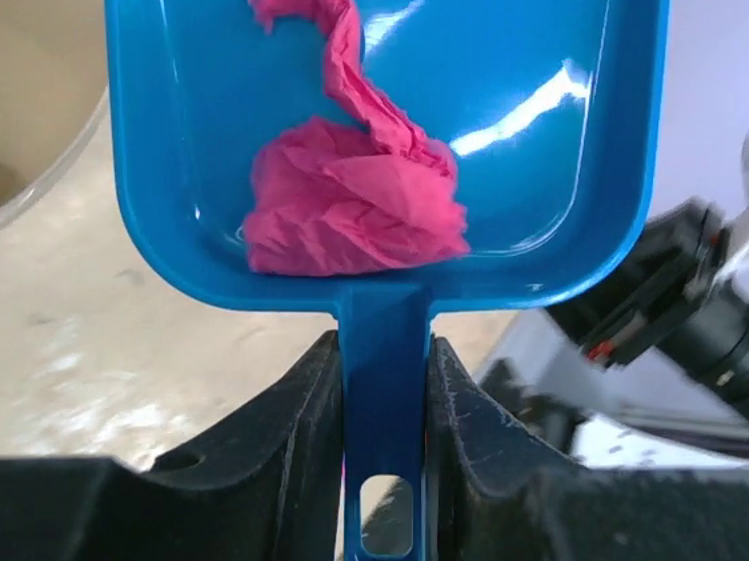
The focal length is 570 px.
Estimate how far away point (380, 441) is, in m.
0.126
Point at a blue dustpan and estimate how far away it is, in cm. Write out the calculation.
Pixel: (515, 8)
Edges: (133, 239), (633, 239)
Size in pixels = 633 - 133 = 500 px
True size: about 10.9 cm
Depth = focal length * true size / size in pixels = 570 * 10.9 / 500 = 12.4 cm
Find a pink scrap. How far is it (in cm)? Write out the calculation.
Pixel: (359, 213)
Edges: (355, 4), (355, 273)
Size in pixels = 273 - 4 = 269 px
True size: about 6.1 cm
Depth = focal length * true size / size in pixels = 570 * 6.1 / 269 = 12.9 cm
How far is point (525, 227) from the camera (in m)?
0.145
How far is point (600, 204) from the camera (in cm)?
13.8
